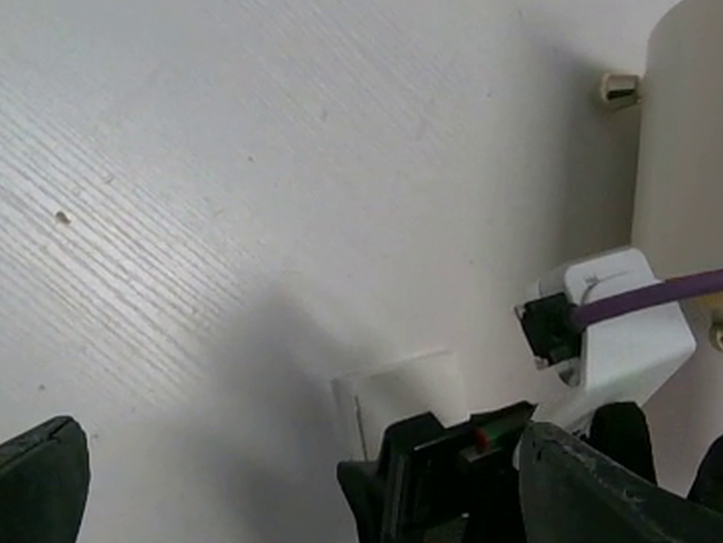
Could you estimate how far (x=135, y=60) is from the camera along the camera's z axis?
38.5 cm

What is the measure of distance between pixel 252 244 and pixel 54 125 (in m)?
0.111

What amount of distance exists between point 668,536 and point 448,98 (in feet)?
1.364

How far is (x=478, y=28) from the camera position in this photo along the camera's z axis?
1.630 ft

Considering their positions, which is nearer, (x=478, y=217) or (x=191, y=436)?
(x=191, y=436)

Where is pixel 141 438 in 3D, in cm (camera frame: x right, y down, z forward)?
(-10.7, 8.2, 36.9)

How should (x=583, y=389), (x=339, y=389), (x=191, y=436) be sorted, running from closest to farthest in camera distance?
(x=583, y=389) < (x=191, y=436) < (x=339, y=389)

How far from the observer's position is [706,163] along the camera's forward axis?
0.424 metres

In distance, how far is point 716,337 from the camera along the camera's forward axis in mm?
512

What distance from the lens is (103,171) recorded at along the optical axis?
0.372 m

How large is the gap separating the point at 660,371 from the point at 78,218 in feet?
0.858

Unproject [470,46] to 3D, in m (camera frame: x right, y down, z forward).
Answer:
(0.066, -0.136, 0.493)

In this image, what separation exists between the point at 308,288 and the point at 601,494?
1.070ft

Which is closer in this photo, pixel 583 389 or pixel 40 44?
pixel 583 389

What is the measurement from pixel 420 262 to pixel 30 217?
8.52 inches

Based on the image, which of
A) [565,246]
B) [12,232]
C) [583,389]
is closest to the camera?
[583,389]

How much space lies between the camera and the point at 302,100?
0.430 meters

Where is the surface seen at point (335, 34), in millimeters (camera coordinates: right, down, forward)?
(-15, -130, 444)

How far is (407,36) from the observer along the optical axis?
1.540 feet

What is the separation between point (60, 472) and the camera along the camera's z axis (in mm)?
130

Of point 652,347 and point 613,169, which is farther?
point 613,169

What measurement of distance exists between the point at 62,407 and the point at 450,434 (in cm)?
18.5

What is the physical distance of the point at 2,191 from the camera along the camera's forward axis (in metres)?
0.348
